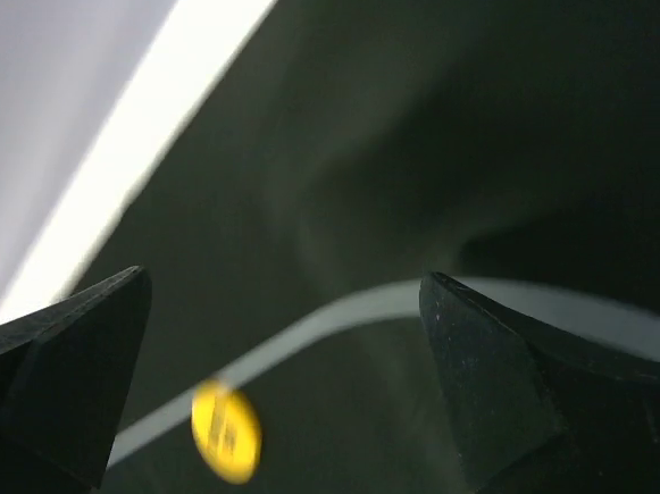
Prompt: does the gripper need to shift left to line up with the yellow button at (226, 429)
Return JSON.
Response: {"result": true}

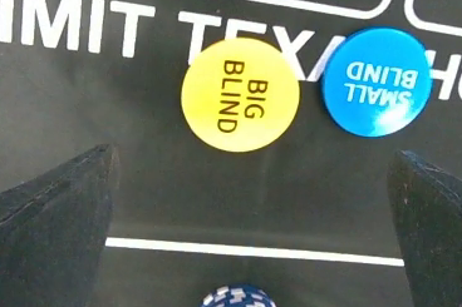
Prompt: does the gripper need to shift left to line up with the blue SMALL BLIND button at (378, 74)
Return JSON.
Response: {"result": false}

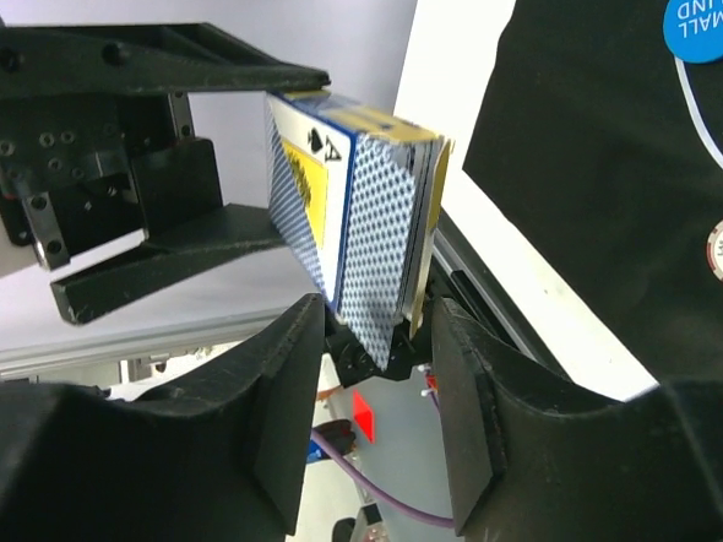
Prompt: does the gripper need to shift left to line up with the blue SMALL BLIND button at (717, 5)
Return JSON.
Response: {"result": false}

